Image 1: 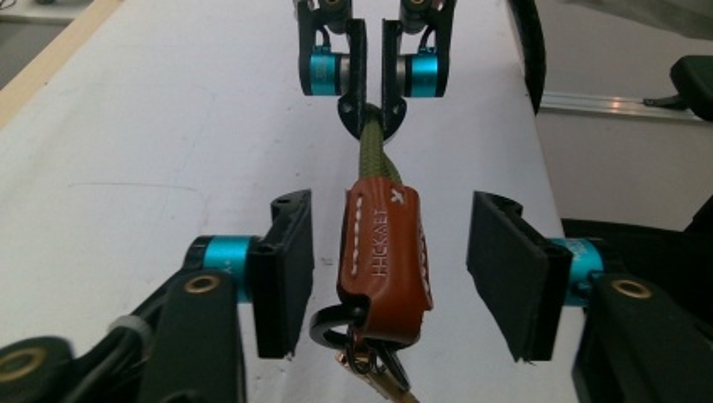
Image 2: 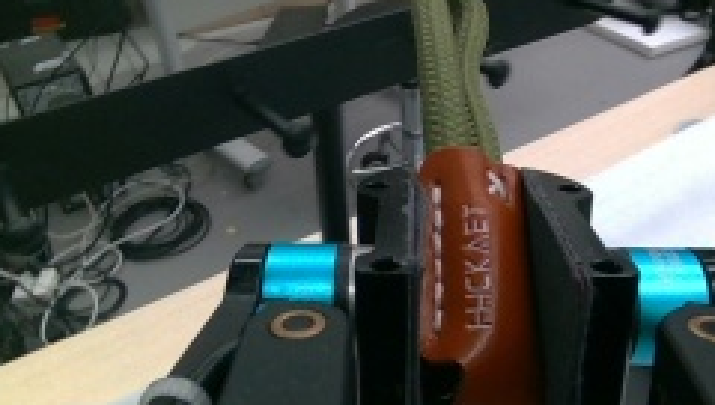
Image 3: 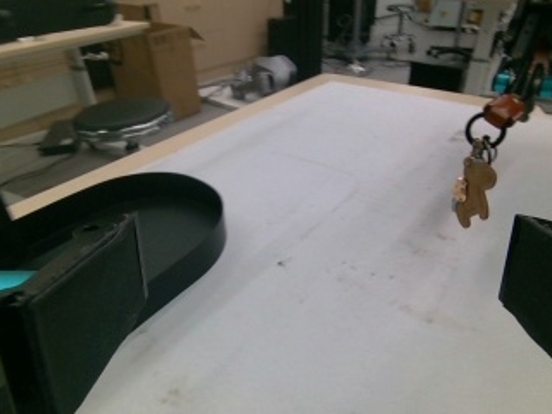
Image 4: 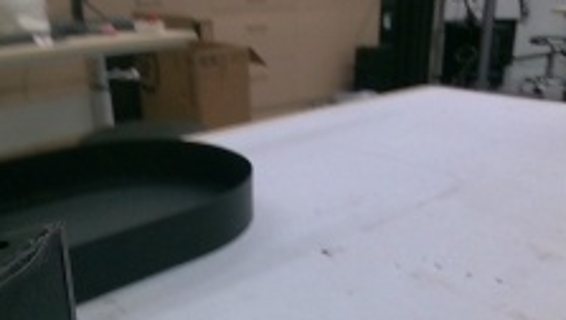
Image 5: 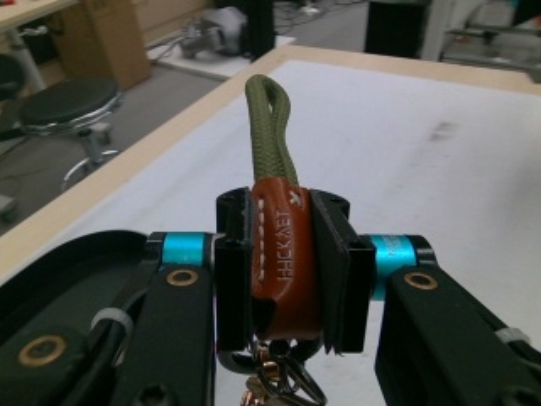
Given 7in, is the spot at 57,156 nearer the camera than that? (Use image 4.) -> no
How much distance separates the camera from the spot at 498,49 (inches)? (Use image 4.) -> about 156.8in
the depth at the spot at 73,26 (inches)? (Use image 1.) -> about 19.9in
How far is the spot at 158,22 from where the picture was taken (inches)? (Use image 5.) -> about 109.8in
